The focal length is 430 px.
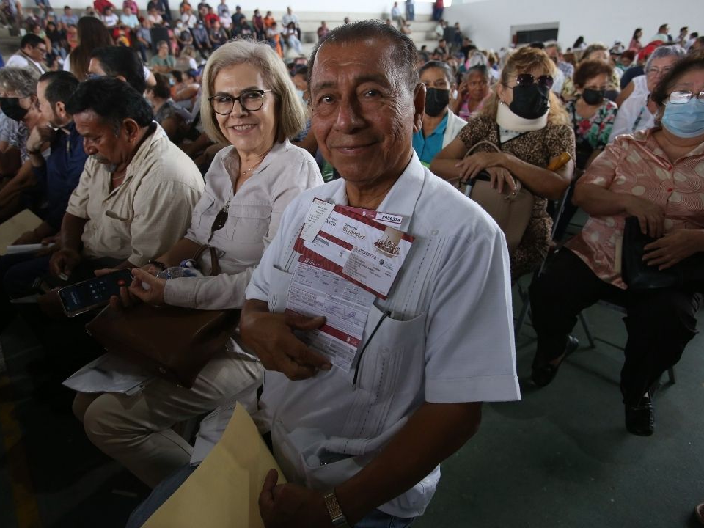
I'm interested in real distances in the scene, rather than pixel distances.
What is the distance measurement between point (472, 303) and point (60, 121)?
3362mm

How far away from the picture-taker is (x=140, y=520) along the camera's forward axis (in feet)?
3.97

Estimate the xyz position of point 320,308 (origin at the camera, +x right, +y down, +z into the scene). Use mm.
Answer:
(-84, 118, 1154)

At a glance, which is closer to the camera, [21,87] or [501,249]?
[501,249]

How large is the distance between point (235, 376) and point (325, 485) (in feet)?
2.54

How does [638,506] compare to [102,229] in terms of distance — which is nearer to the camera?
[638,506]

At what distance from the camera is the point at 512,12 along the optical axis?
20791 mm

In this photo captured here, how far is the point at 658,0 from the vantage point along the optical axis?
1542 centimetres

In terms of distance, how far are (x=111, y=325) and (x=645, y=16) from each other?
812 inches

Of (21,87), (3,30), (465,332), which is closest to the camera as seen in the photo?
(465,332)

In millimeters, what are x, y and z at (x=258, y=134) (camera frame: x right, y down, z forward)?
(-433, -597, 1987)

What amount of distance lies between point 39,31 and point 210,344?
51.2 feet

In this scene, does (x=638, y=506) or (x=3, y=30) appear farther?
(x=3, y=30)

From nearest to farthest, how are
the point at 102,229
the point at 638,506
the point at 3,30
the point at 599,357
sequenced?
the point at 638,506, the point at 102,229, the point at 599,357, the point at 3,30

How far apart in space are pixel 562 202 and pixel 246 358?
2195 millimetres

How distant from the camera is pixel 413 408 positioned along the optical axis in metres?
1.11

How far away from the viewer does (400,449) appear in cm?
101

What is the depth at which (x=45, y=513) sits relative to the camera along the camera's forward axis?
1.87 meters

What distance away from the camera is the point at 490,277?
986 millimetres

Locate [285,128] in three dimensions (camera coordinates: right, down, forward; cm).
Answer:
(-32, -65, 207)

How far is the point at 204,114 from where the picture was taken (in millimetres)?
2173

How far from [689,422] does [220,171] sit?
9.00 feet

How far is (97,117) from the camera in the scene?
2.17 meters
